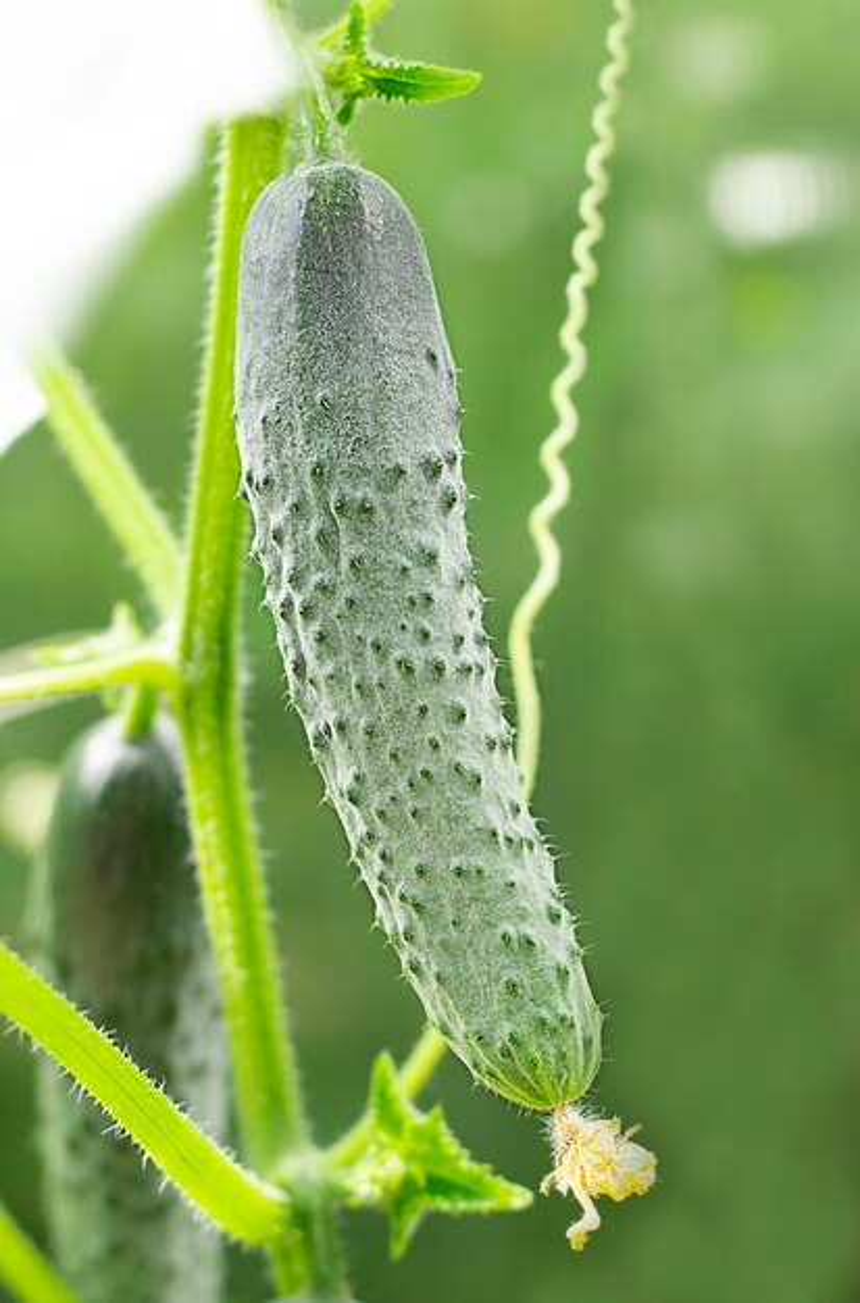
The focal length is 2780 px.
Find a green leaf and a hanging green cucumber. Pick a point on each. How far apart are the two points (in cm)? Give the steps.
Green leaf: at (419, 1166), depth ~ 41.6 cm
Hanging green cucumber: at (396, 621), depth ~ 33.7 cm
Difference in the image plane ~ 8.1 cm
Depth difference = 41.6 - 33.7 = 7.9 cm
Total distance = sqrt(difference in the image plane**2 + depth difference**2) = sqrt(8.1**2 + 7.9**2) = 11.3 cm
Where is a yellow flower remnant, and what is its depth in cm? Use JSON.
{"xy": [596, 1164], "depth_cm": 34.0}
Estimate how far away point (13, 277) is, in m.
0.466
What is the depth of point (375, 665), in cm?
33.6
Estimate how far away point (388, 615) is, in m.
0.337
